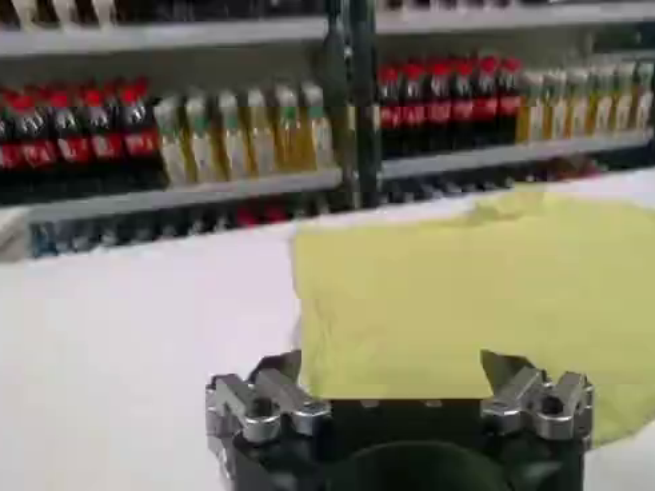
distance camera the shirt at (x=539, y=295)
Answer:
Roughly 16.8 inches.
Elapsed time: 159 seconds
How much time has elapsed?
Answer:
159 seconds have elapsed.
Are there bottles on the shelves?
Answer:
Yes, there are bottles on the shelves.
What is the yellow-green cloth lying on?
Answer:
The yellow-green cloth is lying on a white surface.
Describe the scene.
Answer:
A yellow-green piece of fabric, which looks like a shirt, lies on a white surface in front of a gripper. Behind it are shelves stocked with rows of dark bottles with red caps and bottles of yellowish drink.
